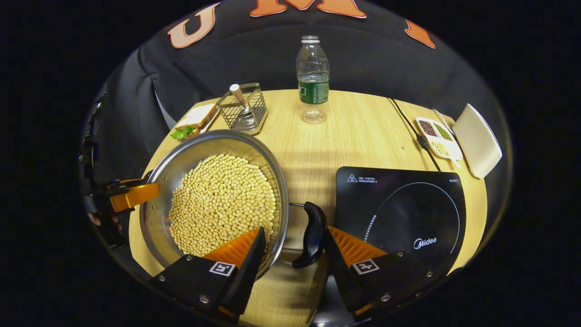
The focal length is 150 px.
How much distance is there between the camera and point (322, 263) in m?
0.140

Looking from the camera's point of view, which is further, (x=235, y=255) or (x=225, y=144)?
(x=225, y=144)

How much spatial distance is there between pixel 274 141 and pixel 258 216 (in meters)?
0.169

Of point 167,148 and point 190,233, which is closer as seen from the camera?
point 190,233

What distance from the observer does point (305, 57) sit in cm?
17.3

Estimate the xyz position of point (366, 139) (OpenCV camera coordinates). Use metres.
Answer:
(0.149, -0.062, 0.254)

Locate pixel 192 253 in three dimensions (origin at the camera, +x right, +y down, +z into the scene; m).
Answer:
(-0.142, 0.141, 0.135)

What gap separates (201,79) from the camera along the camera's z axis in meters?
0.346

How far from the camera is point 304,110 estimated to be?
275 mm

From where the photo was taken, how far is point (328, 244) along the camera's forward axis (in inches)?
4.41

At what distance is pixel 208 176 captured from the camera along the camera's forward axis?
0.203 meters

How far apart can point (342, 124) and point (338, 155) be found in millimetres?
97

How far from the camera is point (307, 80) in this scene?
0.685ft

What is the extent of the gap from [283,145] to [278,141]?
0.018 m

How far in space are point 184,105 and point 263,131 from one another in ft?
1.442

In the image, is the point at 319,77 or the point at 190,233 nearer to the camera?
the point at 190,233

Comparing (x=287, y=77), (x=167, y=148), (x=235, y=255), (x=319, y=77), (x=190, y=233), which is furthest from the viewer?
(x=287, y=77)

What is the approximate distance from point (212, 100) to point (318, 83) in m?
0.437

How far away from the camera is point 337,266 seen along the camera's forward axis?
3.12 inches

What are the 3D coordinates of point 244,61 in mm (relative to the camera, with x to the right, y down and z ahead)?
(-149, -382, 324)

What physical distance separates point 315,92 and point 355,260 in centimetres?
27.4

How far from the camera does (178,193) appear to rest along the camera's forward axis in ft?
0.618

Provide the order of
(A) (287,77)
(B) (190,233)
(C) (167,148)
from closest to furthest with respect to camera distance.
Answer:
(B) (190,233) → (C) (167,148) → (A) (287,77)
